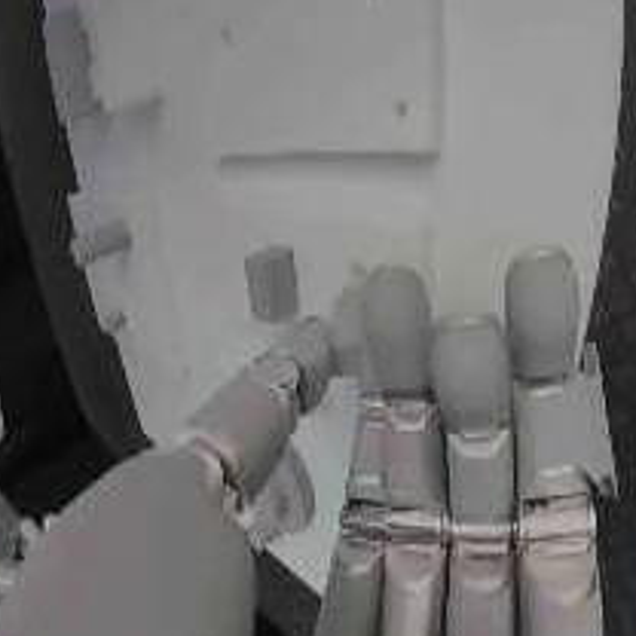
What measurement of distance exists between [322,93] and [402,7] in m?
0.037

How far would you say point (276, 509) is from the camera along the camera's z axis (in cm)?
22.1

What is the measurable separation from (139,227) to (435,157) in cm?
19.0

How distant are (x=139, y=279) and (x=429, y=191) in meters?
0.210

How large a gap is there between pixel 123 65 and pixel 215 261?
0.102 m

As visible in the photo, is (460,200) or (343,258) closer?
(460,200)

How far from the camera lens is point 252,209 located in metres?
0.184

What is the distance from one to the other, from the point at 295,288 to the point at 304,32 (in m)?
0.078

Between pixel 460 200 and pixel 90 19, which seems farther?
pixel 90 19

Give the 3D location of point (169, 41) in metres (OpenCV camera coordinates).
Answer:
(-0.072, -0.115, 0.191)

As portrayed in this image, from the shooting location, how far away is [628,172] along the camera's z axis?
0.294 feet

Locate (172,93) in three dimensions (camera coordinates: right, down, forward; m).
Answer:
(-0.073, -0.097, 0.202)

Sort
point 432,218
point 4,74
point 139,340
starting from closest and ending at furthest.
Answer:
point 432,218 → point 139,340 → point 4,74

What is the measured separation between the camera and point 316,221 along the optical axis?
0.520ft

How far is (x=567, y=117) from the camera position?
0.095 meters

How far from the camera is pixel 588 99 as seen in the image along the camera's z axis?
90mm

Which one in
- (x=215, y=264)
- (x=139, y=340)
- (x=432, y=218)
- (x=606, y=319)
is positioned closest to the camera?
(x=606, y=319)

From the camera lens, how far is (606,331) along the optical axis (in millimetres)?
104

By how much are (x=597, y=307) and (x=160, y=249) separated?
23.1cm

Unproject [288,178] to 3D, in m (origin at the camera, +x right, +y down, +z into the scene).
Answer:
(-0.011, -0.045, 0.165)

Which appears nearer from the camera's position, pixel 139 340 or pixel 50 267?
pixel 139 340

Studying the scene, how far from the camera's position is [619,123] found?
3.44 inches

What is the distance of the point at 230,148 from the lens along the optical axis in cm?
17.5
